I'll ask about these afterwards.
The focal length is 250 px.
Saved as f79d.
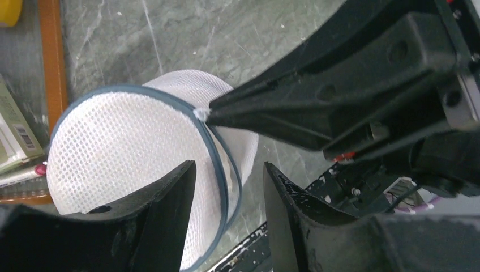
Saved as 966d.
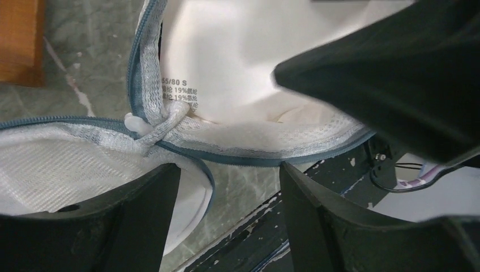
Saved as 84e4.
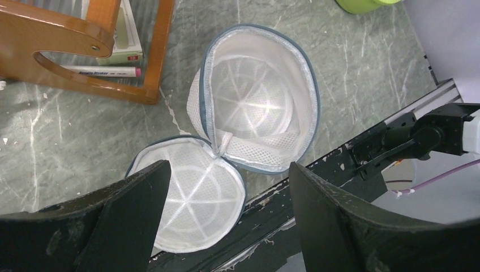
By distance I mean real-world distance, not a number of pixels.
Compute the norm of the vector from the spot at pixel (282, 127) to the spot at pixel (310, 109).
about 9.9 centimeters
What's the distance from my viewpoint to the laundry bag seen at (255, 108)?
about 39.9 centimeters
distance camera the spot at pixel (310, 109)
about 30.0 centimeters
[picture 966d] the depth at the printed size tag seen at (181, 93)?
about 12.5 centimeters
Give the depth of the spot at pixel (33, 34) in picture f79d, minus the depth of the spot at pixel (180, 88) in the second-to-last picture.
17.3 centimeters
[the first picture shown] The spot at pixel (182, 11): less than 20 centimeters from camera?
no
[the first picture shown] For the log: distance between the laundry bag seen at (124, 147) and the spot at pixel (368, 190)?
about 34.6 centimeters
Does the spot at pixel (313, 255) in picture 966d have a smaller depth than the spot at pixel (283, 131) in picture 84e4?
yes
